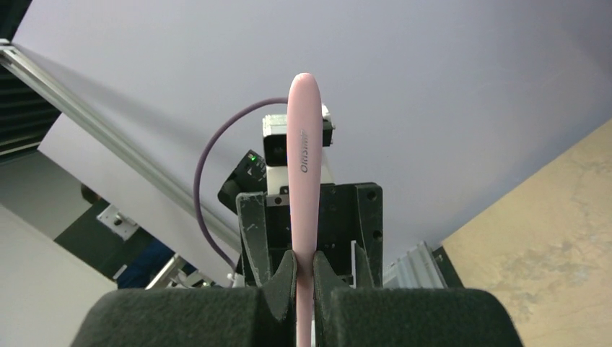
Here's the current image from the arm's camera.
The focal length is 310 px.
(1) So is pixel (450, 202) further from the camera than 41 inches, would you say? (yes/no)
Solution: no
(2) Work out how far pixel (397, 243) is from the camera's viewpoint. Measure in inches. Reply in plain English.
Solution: The camera is 29.1 inches from pixel (397, 243).
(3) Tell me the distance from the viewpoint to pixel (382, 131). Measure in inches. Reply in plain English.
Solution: The depth is 25.1 inches.
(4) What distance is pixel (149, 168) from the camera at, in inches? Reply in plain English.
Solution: Looks like 28.3 inches.
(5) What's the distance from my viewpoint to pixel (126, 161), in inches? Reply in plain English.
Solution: That's 28.1 inches.
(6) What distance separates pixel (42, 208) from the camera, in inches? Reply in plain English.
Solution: About 125.0 inches.
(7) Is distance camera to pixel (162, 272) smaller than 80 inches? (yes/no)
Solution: yes
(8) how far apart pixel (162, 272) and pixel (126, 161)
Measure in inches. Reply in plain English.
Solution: I'd say 26.9 inches.
